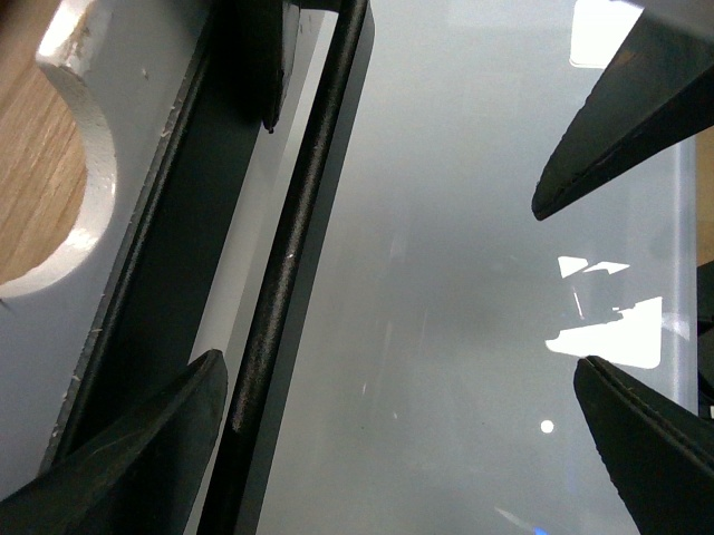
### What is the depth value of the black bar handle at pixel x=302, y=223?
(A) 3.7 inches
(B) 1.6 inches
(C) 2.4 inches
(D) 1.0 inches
(A) 3.7 inches

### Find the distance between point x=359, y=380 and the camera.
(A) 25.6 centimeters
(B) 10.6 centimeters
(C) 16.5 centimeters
(A) 25.6 centimeters

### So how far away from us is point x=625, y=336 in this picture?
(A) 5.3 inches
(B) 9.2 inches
(B) 9.2 inches

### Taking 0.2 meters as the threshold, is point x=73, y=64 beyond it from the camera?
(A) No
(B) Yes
(A) No

